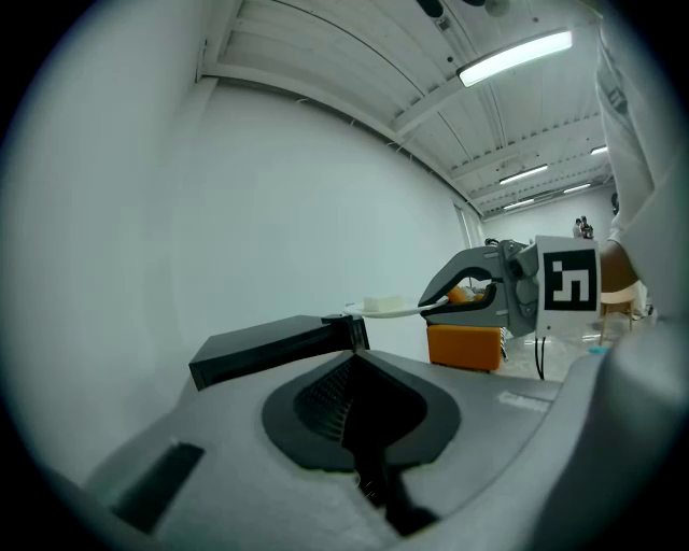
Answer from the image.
[INFO] the surface at (x=321, y=297) distance to camera: 854 mm.
[INFO] nearer to lens (the surface at (x=431, y=278) / the surface at (x=366, y=165)): The surface at (x=366, y=165).
[INFO] depth at the surface at (x=238, y=343): 338 mm.
[INFO] estimated depth of the surface at (x=306, y=219): 876 mm.
[INFO] deeper object, the surface at (x=254, y=136) vs the surface at (x=389, y=234): The surface at (x=389, y=234).
[INFO] Distance (the surface at (x=389, y=234), the surface at (x=254, y=136)): 1190 mm.
[INFO] the surface at (x=306, y=219)–the surface at (x=431, y=278) distance: 1430 mm.
